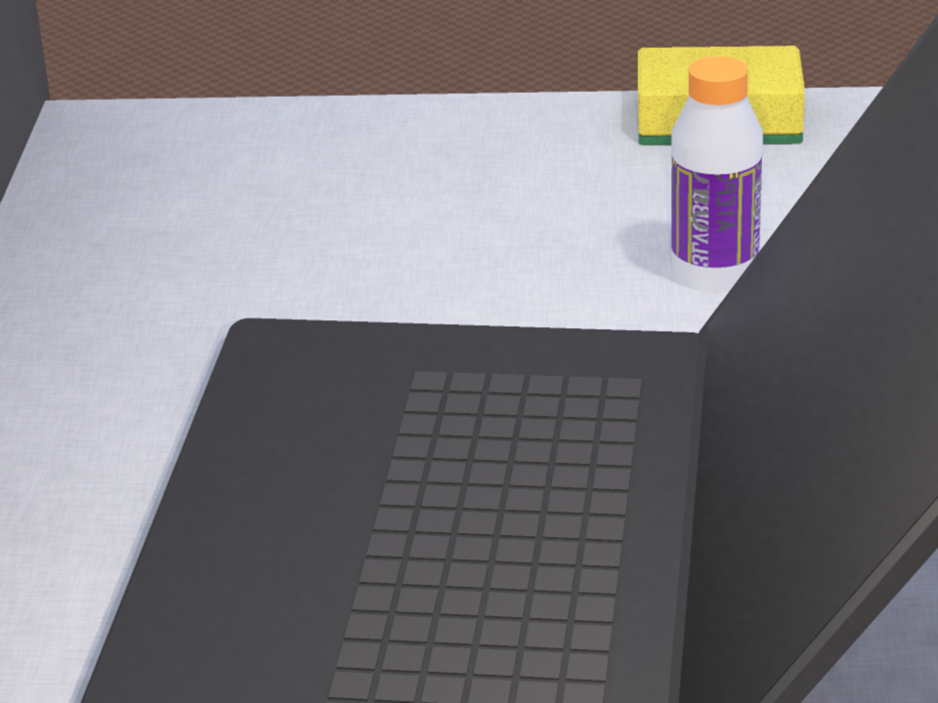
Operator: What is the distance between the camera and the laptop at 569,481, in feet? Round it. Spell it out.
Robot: four feet
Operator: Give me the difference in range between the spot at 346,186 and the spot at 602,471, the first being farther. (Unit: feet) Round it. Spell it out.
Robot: one foot
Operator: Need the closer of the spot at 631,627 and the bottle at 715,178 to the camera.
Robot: the spot at 631,627
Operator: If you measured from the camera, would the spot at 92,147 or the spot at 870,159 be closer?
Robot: the spot at 870,159
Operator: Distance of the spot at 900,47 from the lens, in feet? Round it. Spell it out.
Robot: twelve feet
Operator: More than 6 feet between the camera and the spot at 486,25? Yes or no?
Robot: yes
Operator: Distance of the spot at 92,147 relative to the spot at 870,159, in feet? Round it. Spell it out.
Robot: two feet
